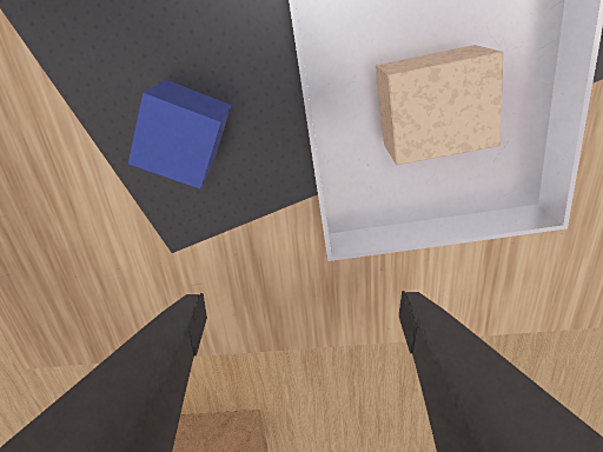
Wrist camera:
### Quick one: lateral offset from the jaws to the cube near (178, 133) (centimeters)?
For the cube near (178, 133): 7.2 centimeters to the left.

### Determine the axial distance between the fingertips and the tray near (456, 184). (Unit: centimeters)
About 16.3 centimeters along the axis.

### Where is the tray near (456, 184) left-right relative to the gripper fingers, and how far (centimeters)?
Something like 11.4 centimeters to the right.

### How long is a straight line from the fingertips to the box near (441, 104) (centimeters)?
15.1 centimeters from the fingertips.

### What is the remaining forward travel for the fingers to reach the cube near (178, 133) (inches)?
I'd say 4.8 inches.

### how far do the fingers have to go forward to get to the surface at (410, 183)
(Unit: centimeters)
Roughly 16.3 centimeters ahead of the tips.

